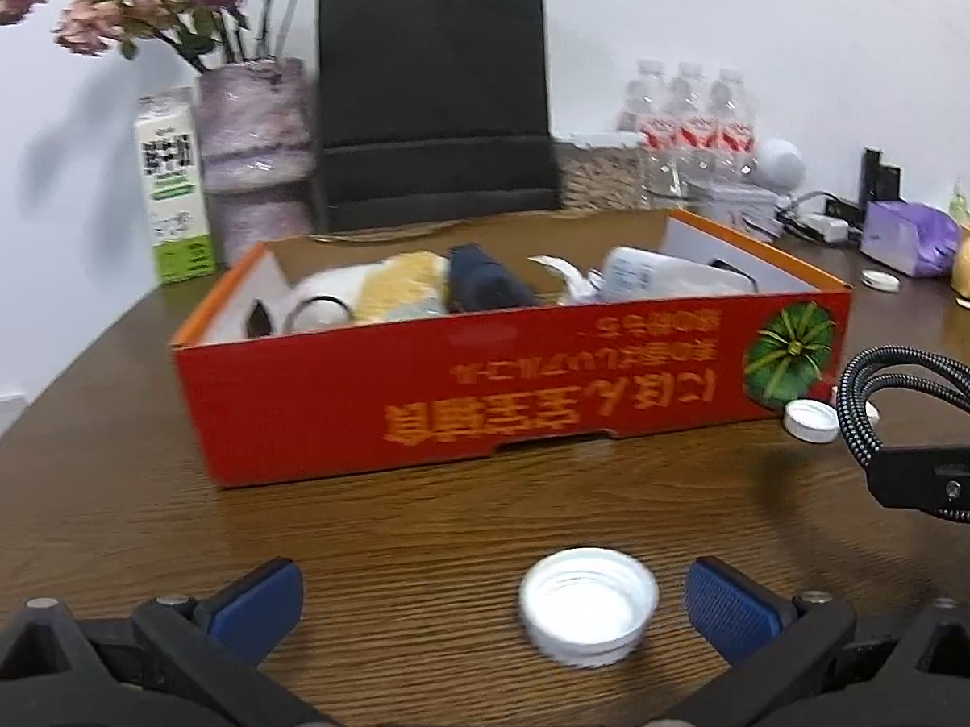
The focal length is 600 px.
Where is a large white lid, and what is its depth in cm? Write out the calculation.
Position in the image: (588, 616)
Opposite edges: (518, 607), (656, 607)
Size in pixels = 656 - 518 = 138 px
Real size: about 4.2 cm
Distance from the camera = focal length * real size / size in pixels = 600 * 4.2 / 138 = 18.3 cm
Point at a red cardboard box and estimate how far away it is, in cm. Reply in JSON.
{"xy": [501, 405], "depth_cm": 26.3}
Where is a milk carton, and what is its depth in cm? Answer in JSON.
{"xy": [172, 189], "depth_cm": 59.4}
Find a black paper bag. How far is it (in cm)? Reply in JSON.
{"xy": [433, 98], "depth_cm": 59.2}
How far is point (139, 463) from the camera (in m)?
0.286
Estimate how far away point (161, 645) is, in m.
0.075
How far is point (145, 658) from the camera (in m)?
0.080
